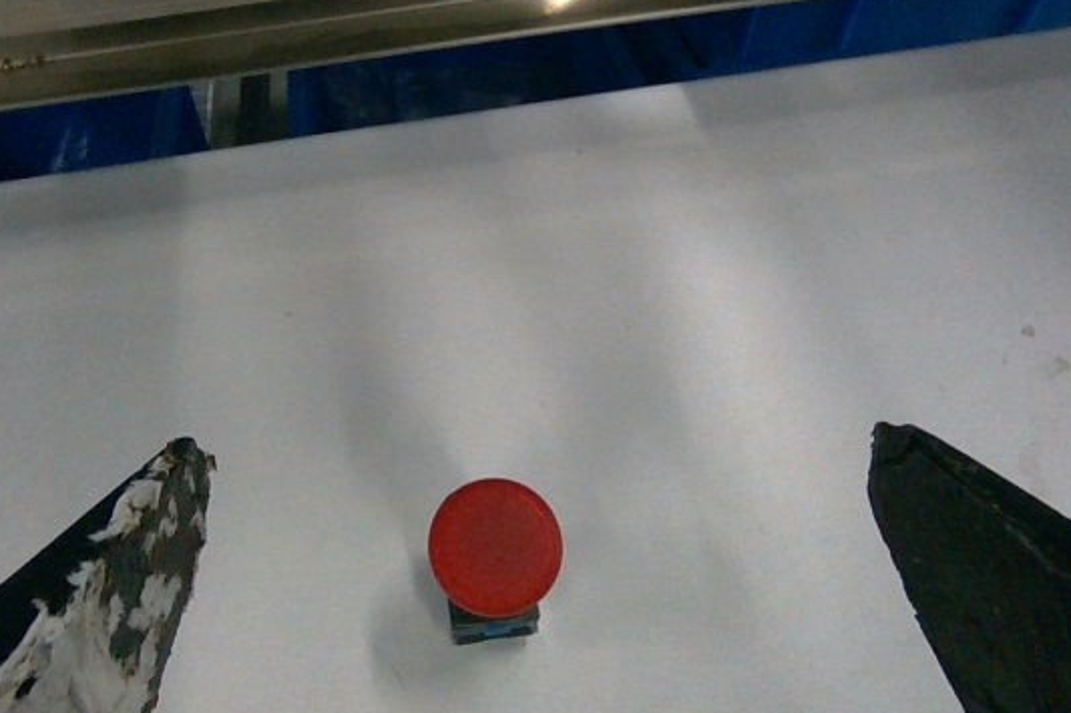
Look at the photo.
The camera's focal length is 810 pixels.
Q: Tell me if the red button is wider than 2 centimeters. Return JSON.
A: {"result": true}
